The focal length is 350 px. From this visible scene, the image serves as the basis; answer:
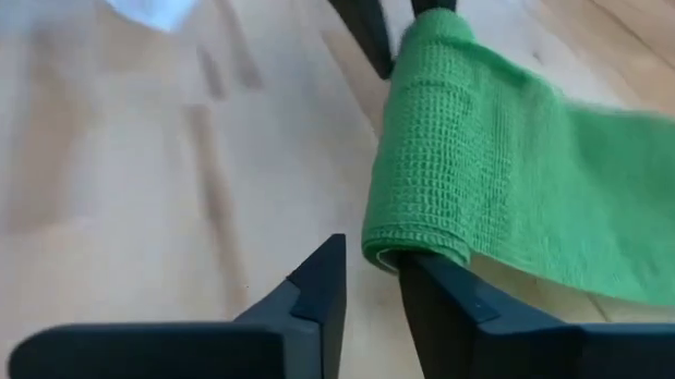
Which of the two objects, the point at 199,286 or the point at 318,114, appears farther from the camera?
the point at 318,114

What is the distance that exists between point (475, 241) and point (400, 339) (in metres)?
0.051

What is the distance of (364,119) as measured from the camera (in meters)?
0.189

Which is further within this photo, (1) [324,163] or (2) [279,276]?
(1) [324,163]

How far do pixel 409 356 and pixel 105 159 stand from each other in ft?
0.563

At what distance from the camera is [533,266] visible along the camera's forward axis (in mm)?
119

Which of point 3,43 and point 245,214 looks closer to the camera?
point 245,214

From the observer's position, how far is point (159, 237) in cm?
15.6

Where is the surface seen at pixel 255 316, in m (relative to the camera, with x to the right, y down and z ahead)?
(-0.014, 0.022, 0.060)

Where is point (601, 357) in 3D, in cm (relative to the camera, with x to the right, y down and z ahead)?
(2.7, 1.7, 3.5)

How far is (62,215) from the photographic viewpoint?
0.164 metres

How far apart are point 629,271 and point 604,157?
50 millimetres

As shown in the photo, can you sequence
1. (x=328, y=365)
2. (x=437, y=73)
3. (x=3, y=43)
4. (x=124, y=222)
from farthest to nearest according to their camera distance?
1. (x=3, y=43)
2. (x=124, y=222)
3. (x=437, y=73)
4. (x=328, y=365)

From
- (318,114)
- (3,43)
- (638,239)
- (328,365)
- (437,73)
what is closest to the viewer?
(328,365)

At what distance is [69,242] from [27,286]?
0.072 feet

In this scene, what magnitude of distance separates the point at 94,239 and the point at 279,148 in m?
0.093

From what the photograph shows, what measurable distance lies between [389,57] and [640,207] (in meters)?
0.122

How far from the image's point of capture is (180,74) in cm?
21.2

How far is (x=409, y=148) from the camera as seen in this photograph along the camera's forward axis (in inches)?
4.03

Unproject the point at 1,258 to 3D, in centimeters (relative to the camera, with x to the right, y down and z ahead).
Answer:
(-14.5, 3.0, 15.3)

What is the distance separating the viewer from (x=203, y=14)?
0.243 m

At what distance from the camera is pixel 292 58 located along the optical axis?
0.710 feet

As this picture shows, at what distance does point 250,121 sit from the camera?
0.626 feet
